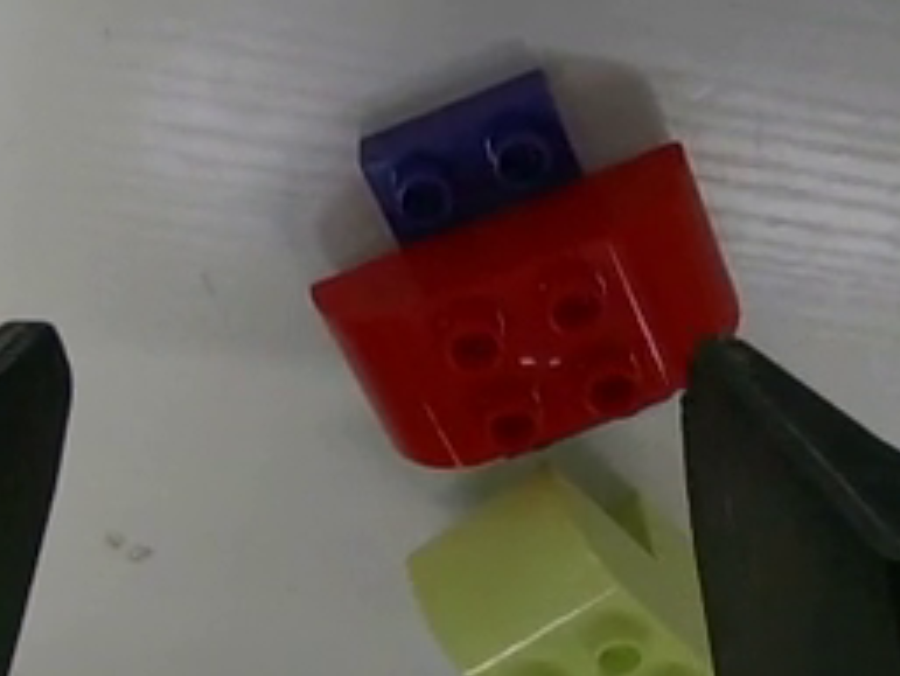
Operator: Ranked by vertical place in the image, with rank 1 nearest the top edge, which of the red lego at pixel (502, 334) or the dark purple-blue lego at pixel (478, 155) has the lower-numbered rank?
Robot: The dark purple-blue lego.
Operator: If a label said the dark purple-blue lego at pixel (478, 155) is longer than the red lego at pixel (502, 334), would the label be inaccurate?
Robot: Yes.
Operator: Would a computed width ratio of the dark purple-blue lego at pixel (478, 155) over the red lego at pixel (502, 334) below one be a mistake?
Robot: No.
